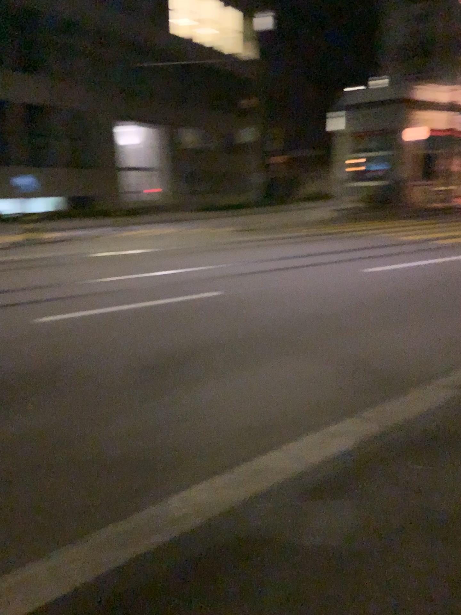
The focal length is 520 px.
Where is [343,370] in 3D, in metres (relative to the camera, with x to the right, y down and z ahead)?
(1.02, 0.62, 4.62)

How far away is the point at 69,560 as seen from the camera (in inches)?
90.7

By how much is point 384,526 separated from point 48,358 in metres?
3.57

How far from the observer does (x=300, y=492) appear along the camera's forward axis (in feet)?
8.90

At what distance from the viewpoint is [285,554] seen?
7.38 feet

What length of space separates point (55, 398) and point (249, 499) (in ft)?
7.02

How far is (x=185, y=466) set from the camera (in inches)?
125

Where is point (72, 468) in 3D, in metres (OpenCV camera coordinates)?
(-0.97, 1.03, 3.17)

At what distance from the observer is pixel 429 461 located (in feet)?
9.59

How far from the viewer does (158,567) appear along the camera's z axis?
2211 mm

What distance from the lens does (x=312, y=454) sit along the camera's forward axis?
10.2 ft

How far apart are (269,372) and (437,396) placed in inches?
57.7

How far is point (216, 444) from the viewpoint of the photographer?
11.3ft

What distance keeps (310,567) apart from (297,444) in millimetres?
1109

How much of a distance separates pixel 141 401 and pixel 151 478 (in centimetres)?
117

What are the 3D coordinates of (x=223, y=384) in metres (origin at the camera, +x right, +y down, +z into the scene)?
(-0.05, 0.73, 4.48)

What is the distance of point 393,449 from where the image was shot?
10.1 feet
